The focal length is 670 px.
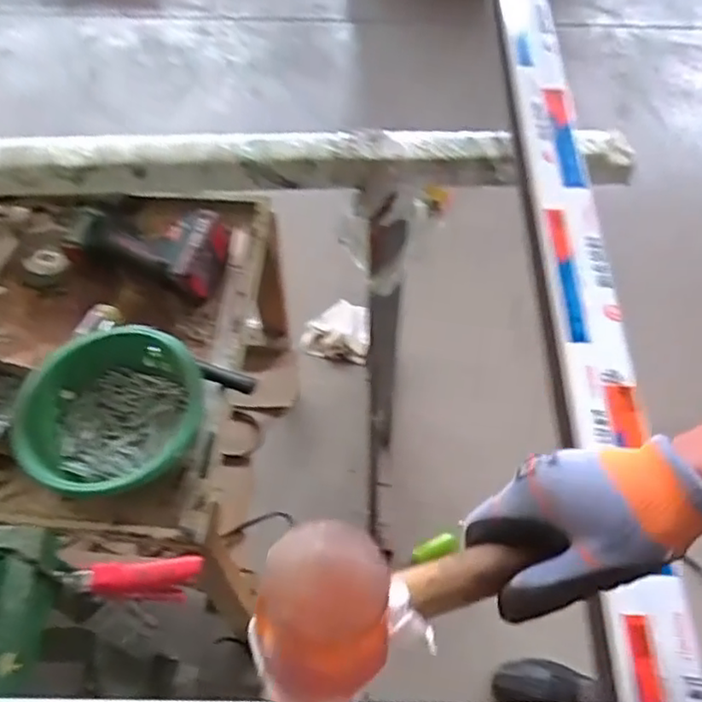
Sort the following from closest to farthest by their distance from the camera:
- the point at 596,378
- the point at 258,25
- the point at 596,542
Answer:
the point at 596,542
the point at 596,378
the point at 258,25

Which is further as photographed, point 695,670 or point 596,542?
point 695,670

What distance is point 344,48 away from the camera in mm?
2187

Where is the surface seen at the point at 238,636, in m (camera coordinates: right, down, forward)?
(-0.214, 0.543, 1.234)

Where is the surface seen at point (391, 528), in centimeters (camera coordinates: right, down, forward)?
(8.2, 36.2, 133.7)

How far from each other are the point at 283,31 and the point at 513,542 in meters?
2.38

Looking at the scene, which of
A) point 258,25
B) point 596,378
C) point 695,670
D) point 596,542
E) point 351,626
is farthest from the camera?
point 258,25

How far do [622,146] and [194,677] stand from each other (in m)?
1.07

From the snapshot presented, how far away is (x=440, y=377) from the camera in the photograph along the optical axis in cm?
173.3

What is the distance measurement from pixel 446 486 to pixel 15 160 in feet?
4.43

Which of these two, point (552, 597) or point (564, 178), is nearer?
point (552, 597)

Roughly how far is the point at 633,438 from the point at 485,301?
49.51 inches

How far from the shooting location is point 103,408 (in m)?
0.87

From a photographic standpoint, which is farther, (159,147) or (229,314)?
(229,314)

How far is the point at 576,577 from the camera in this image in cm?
33.9

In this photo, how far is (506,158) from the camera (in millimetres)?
806

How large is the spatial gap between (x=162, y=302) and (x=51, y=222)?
25.8 centimetres

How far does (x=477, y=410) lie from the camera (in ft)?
5.84

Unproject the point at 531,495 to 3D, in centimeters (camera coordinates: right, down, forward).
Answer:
(9.9, 7.9, 35.9)

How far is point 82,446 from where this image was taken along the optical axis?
0.84 m

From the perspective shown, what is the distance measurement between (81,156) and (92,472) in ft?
1.23

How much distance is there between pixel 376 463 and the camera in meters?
1.39

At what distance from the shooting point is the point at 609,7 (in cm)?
251.7
